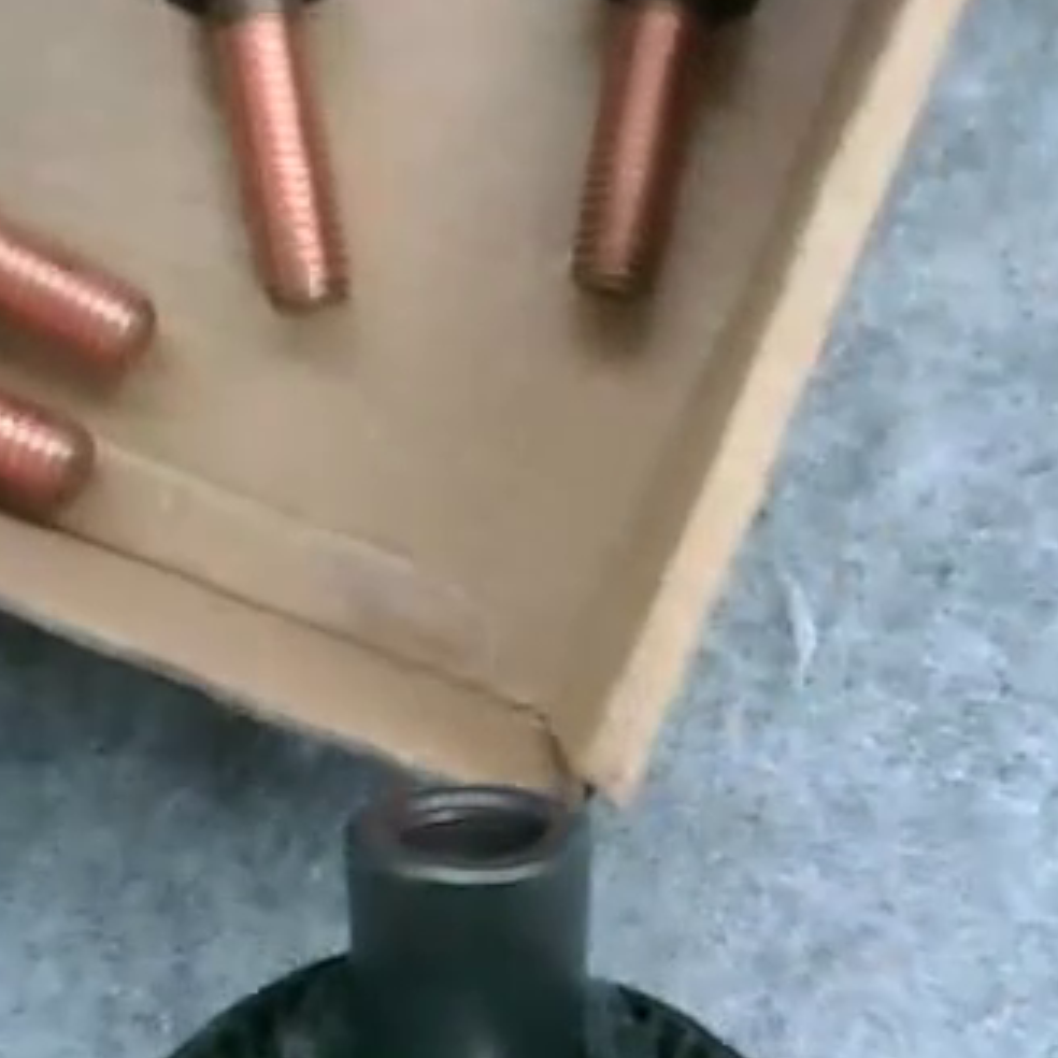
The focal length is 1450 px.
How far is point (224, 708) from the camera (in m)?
0.17
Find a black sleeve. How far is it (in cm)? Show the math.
Position in the image: (459, 995)
Edge pixels: (353, 1033), (588, 1033)
Apparent size = 588 - 353 = 235 px
Real size ~ 1.8 cm
Depth = focal length * real size / apparent size = 1450 * 1.8 / 235 = 11.1 cm
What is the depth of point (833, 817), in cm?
16.5
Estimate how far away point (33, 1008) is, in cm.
16.8
